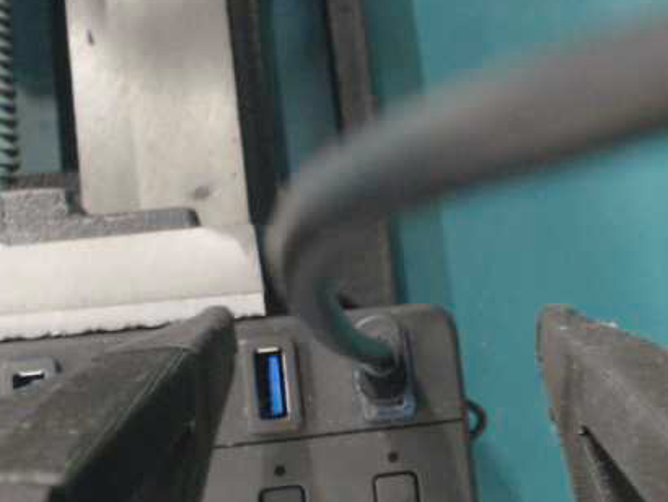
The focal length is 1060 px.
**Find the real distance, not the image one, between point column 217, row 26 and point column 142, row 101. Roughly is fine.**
about 1 inch

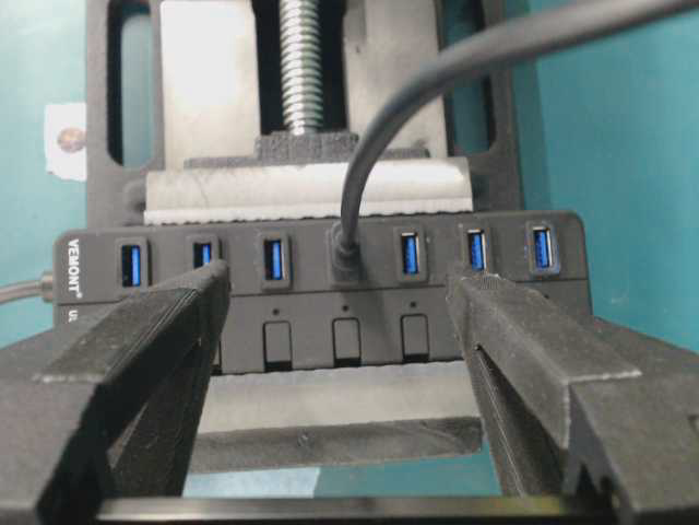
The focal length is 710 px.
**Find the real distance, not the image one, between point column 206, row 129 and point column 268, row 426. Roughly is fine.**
about 4 inches

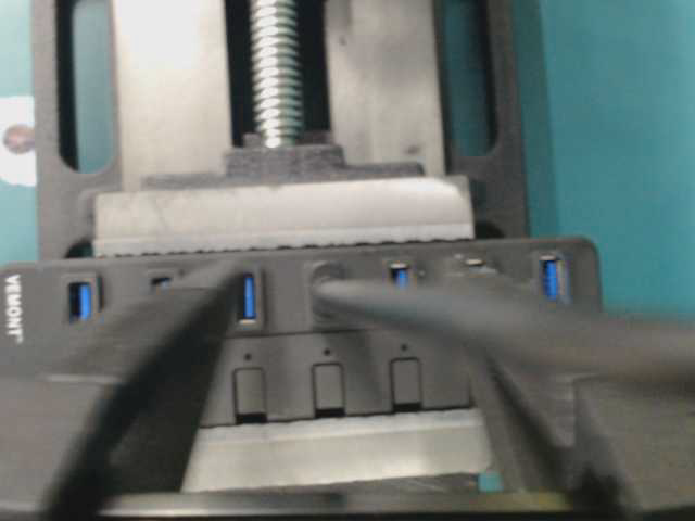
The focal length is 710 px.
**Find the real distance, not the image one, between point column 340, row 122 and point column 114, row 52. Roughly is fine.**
about 3 inches

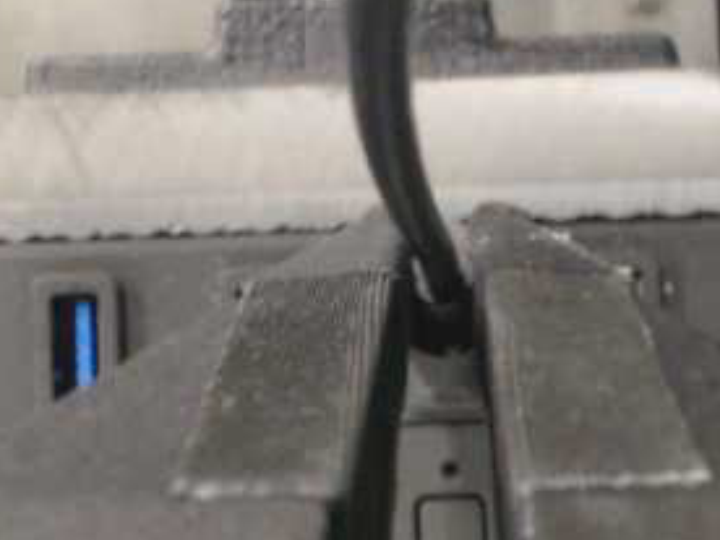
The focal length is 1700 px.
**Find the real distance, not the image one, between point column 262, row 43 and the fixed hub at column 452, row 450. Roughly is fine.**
about 2 inches

